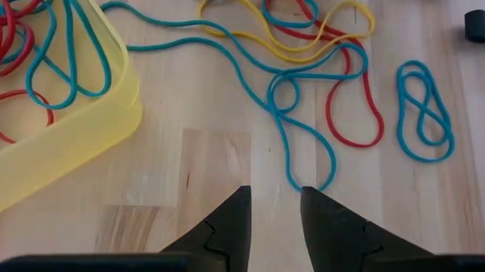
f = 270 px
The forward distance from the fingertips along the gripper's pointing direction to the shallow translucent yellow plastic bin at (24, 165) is 5 mm.
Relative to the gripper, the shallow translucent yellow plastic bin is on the left.
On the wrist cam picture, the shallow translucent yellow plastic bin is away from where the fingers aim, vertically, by 12 mm up.
